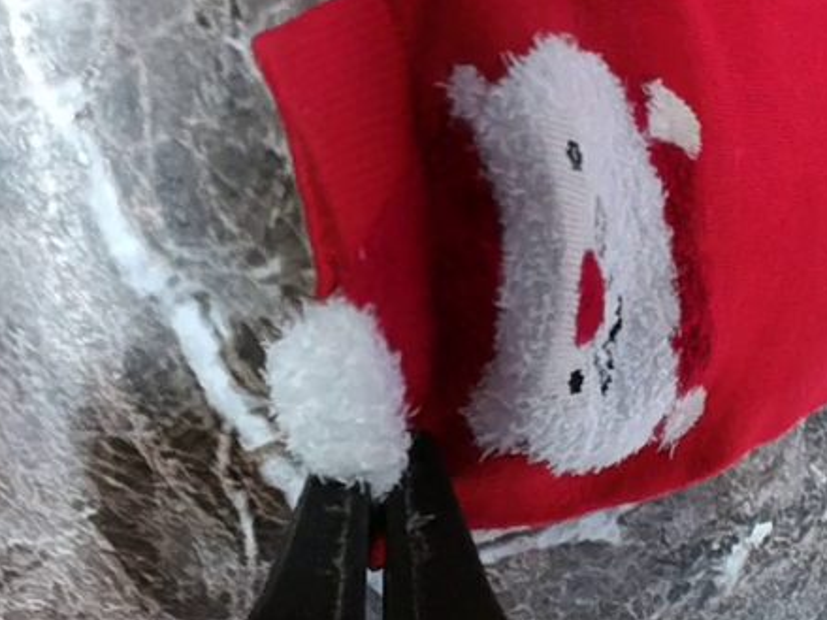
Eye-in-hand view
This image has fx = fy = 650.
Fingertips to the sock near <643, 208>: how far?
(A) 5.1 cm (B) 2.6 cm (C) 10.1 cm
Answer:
A
